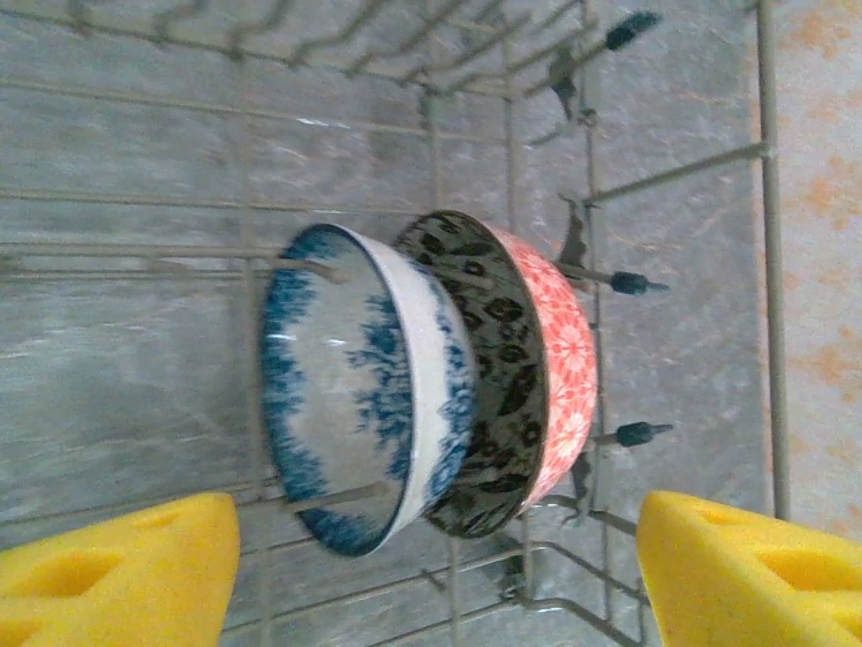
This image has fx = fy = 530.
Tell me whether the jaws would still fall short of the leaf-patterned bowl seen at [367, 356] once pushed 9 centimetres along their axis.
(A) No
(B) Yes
(B) Yes

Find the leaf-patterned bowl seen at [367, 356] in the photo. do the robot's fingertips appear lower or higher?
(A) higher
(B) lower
(B) lower

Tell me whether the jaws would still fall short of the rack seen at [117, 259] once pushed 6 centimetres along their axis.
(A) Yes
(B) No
(A) Yes

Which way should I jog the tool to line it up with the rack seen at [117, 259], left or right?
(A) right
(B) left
(B) left

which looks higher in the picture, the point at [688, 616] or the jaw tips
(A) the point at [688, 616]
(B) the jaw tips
(B) the jaw tips

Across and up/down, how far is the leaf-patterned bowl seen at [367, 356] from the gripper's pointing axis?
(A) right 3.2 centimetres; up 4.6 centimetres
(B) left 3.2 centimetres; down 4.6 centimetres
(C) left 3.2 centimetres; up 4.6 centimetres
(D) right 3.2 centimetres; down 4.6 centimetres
(B) left 3.2 centimetres; down 4.6 centimetres

